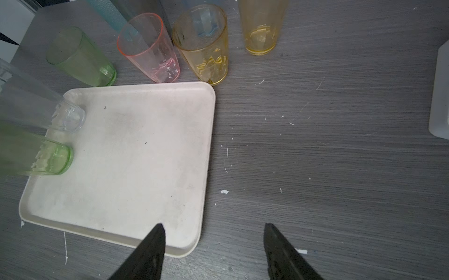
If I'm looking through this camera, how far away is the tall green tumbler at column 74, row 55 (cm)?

28.1

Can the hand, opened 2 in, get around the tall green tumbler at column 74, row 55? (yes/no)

no

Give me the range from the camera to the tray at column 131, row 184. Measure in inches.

11.0

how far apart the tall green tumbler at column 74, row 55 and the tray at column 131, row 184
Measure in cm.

23.8

